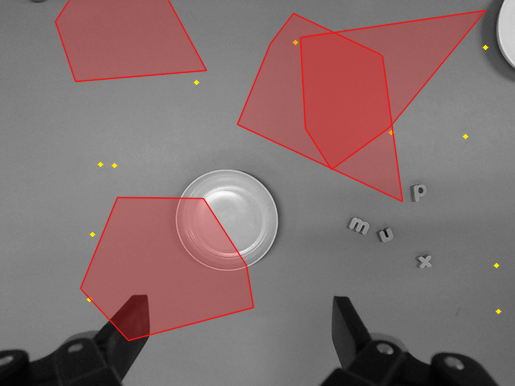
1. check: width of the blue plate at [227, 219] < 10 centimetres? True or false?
False.
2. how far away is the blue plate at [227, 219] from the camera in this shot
~62.4 centimetres.
